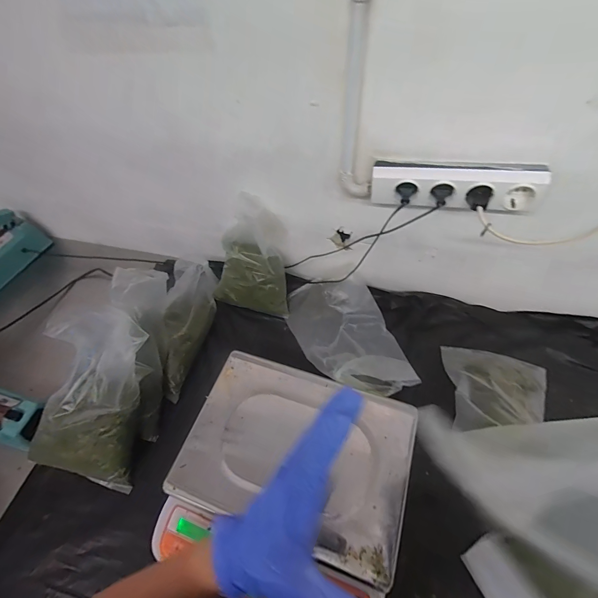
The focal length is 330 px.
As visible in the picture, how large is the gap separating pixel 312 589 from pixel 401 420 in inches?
12.13

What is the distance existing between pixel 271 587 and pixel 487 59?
592 millimetres

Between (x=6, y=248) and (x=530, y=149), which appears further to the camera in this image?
(x=6, y=248)

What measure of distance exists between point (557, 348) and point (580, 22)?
1.774 feet

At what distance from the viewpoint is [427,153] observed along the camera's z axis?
50.4cm

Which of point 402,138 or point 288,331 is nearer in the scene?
point 402,138

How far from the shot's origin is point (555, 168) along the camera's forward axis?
0.46 m

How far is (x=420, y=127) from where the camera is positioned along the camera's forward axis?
483mm

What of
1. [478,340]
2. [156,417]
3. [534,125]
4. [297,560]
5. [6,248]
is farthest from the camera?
[6,248]

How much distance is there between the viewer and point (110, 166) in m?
0.78

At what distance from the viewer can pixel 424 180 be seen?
0.50 metres

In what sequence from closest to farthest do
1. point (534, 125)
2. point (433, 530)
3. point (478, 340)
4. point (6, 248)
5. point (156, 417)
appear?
point (534, 125) < point (433, 530) < point (156, 417) < point (478, 340) < point (6, 248)

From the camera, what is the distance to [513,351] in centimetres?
66.5

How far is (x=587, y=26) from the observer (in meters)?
0.36

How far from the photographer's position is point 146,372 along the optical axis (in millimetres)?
572

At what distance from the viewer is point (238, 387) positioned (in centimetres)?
54.2

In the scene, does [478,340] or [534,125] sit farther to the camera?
[478,340]

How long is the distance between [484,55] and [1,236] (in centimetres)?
106.5

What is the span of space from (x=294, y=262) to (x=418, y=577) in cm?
57.8

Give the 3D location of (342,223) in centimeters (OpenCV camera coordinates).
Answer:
(8.6, -15.0, 65.2)

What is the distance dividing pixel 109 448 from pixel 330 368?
0.38 m

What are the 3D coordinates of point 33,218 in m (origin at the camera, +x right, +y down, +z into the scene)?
(-0.704, -0.212, 0.874)

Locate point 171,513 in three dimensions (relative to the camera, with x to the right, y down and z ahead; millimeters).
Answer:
(-183, 306, 471)
